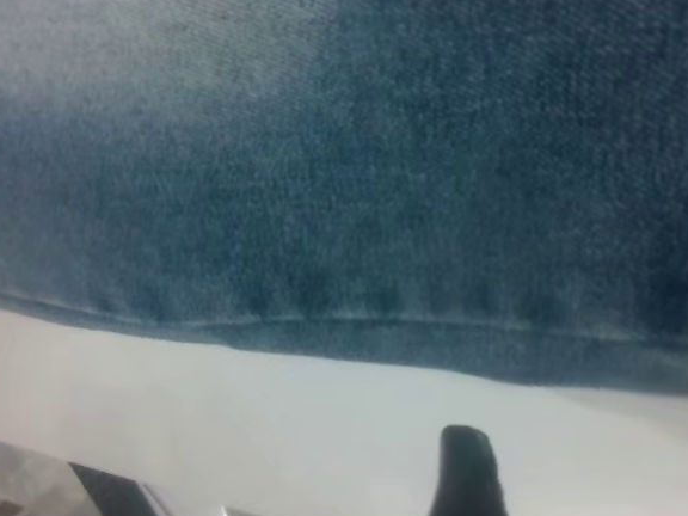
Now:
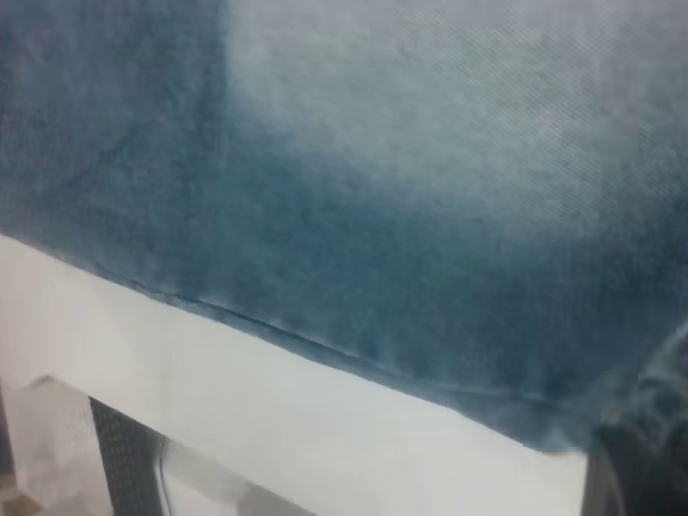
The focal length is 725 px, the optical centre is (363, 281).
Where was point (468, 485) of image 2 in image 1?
[273, 425]
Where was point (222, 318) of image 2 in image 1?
out of view
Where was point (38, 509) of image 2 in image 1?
[20, 509]
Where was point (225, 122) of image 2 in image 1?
out of view
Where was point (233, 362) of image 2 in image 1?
[10, 349]
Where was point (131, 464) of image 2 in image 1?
hidden
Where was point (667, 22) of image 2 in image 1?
out of view
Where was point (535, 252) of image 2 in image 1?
[209, 130]
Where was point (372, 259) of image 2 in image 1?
[55, 192]
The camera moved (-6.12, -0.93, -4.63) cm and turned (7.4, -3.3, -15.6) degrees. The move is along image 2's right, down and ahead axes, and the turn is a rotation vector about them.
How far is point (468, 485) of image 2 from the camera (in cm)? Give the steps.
Same point in image 1: (273, 425)
Lens distortion: small
Corrected for the turn = (273, 425) rotated by (-7.4, 3.3, 15.6) degrees = (263, 498)
Shift in x = 263 - 468 = -205 px
Pixels from centre = 263 - 363 = -100 px
Depth = (focal length · move right - pixels from centre · move ahead) / shift = (725 · (-6.12) - (-100) · (-4.63)) / (-205) = (-4437 - 463) / (-205) = -4900 / (-205) = 23.9 cm
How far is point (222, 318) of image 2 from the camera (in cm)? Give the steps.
Same point in image 1: out of view, so can't triangulate
Estimated depth ≈ 29.1 cm
